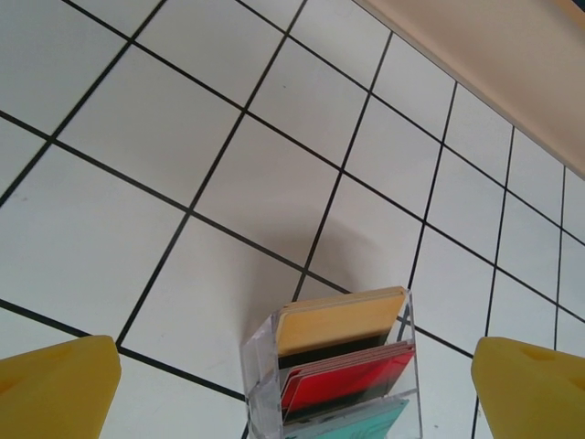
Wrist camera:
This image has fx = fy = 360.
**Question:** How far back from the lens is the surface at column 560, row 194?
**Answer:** The picture puts the surface at column 560, row 194 at a depth of 458 millimeters.

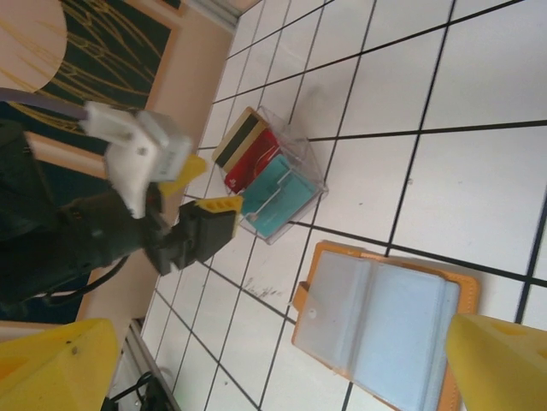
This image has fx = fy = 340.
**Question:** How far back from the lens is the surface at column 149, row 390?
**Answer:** The picture puts the surface at column 149, row 390 at a depth of 544 millimeters.

